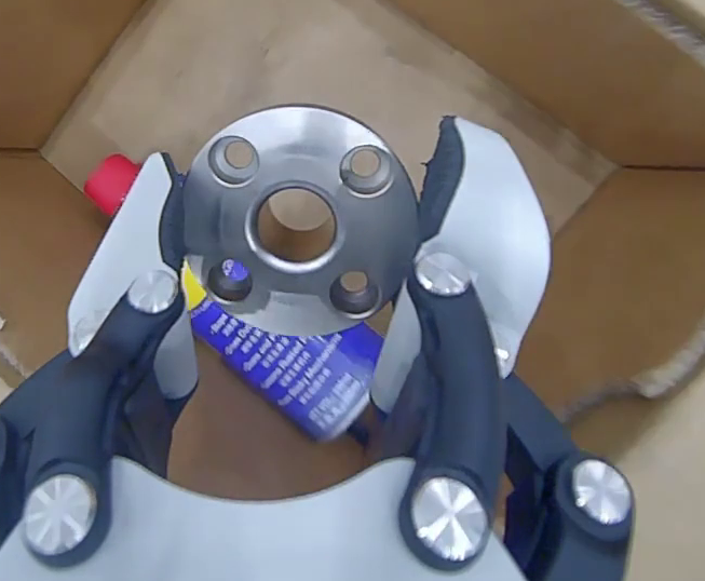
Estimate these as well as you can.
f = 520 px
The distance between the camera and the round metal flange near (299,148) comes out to ten centimetres.
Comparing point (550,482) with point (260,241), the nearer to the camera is point (550,482).
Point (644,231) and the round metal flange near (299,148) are nineteen centimetres apart.
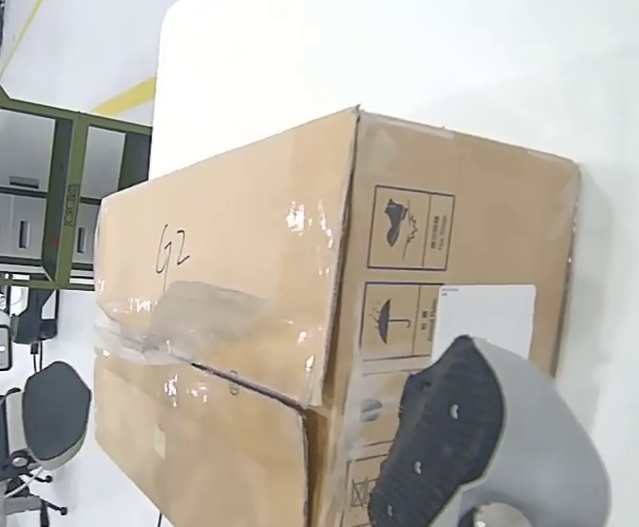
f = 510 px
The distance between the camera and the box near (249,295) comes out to twenty-five centimetres.
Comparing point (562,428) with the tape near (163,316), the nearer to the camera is point (562,428).
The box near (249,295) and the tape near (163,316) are ten centimetres apart.
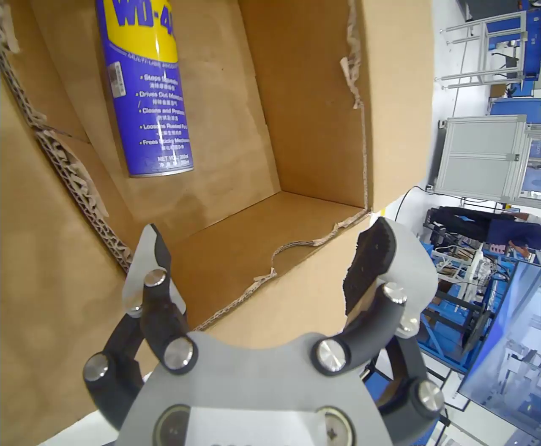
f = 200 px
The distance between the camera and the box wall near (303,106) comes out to twenty-two centimetres.
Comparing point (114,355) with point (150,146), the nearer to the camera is point (114,355).
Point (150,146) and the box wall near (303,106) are seventeen centimetres apart.
